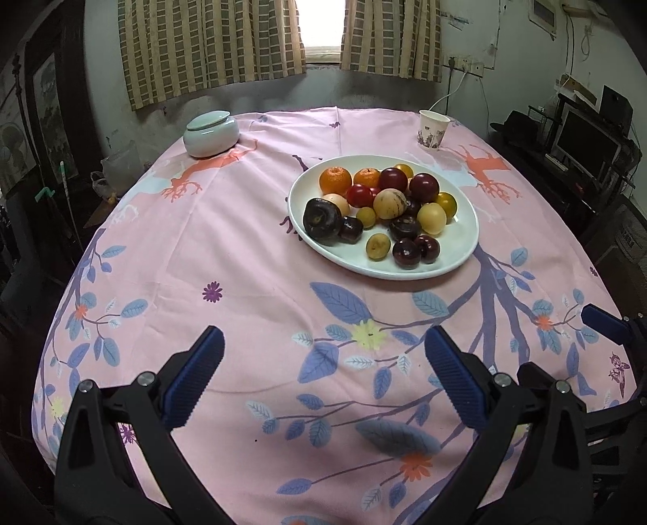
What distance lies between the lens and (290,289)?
0.855 ft

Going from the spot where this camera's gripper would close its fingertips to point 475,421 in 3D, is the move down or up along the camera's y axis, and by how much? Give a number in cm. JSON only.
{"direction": "down", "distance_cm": 2.0}

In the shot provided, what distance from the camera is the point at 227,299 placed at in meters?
0.252

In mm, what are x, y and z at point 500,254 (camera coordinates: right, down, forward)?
(246, -2, 283)

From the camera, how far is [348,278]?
0.270m

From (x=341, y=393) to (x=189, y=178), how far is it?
46.7 centimetres

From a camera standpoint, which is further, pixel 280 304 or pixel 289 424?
pixel 280 304

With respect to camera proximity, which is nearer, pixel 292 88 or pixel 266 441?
pixel 266 441

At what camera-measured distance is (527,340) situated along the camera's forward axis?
19.7 cm

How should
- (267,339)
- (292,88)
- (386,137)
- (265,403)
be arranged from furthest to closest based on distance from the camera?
1. (292,88)
2. (386,137)
3. (267,339)
4. (265,403)

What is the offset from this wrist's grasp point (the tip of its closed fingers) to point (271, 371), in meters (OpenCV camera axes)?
(-0.045, 0.067, 0.068)

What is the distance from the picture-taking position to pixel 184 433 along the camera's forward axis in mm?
151

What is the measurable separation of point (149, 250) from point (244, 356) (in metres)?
0.224

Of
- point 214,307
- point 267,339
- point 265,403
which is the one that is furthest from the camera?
point 214,307

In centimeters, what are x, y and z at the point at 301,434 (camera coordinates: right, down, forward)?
(-1.8, 14.3, 16.2)

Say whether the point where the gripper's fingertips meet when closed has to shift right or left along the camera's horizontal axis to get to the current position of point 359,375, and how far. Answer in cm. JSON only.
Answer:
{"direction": "right", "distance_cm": 3.1}

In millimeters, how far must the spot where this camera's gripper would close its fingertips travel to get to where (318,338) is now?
99

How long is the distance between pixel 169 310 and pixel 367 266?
0.230 m

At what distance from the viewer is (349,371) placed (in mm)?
198

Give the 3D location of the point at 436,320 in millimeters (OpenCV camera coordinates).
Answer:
(115, 66, 230)

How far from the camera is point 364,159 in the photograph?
1.295 ft

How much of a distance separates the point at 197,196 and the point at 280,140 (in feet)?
0.799

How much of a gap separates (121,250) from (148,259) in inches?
2.73

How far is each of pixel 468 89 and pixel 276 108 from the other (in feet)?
3.344

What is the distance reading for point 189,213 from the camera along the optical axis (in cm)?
35.2

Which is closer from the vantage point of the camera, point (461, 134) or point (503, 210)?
point (503, 210)

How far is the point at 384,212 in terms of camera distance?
29.0cm
